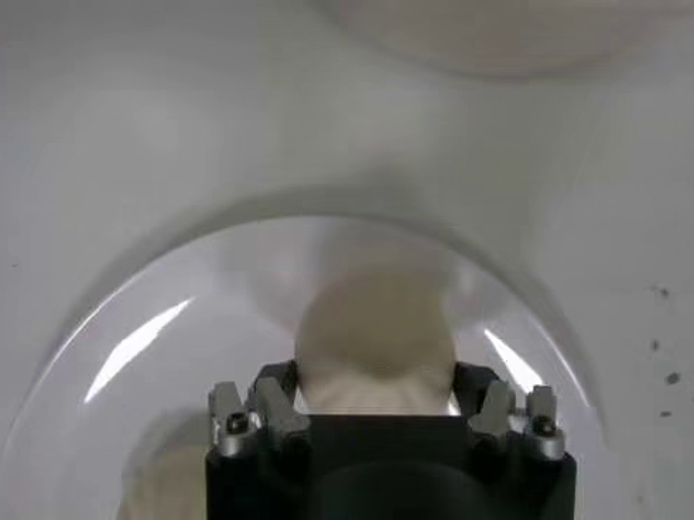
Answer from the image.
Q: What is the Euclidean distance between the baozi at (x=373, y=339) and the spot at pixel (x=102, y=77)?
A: 224 mm.
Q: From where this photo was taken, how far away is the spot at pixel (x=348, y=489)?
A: 127 mm.
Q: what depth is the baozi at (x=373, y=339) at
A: 228 mm.
